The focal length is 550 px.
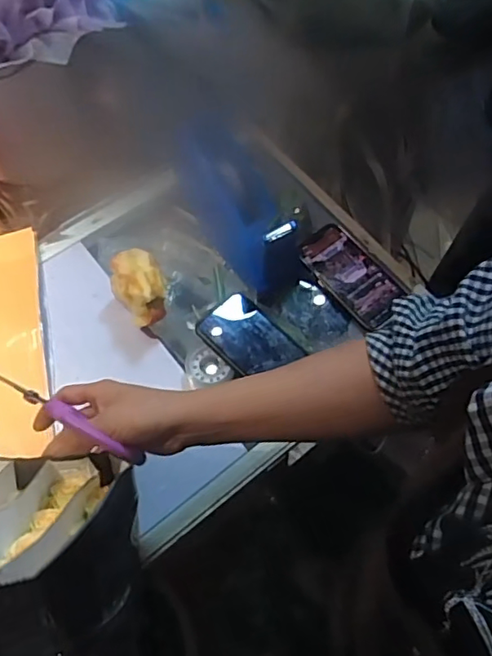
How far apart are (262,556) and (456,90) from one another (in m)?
0.95

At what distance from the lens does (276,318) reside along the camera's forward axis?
0.66m

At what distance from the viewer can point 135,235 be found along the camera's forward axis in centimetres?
72.9

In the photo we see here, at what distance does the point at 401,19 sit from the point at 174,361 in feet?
1.40

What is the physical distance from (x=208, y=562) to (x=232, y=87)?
0.94 metres

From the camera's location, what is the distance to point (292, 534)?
1.19m

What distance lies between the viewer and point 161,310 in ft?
2.04

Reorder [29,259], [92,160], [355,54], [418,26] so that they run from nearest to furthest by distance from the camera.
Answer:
[418,26], [355,54], [29,259], [92,160]

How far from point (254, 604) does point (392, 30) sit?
1.05m

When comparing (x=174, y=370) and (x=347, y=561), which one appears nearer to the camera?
(x=174, y=370)

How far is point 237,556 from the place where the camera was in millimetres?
1151

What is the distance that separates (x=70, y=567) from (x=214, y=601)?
79.6 centimetres

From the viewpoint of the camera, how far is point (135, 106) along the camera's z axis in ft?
3.29

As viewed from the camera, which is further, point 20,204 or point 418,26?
point 20,204

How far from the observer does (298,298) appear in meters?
0.66

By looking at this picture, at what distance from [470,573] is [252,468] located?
1.091 ft

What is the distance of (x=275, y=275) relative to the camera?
0.69 metres

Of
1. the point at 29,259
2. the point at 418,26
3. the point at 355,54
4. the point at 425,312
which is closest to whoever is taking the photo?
the point at 425,312

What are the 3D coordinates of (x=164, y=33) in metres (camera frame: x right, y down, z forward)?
(-0.132, -0.477, 0.892)

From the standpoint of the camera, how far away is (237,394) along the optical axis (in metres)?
0.45

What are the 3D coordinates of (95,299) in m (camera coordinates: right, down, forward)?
(-0.182, -0.034, 0.664)

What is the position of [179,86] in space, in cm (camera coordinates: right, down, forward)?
(-11.9, -43.7, 99.3)

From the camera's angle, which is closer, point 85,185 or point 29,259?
point 29,259
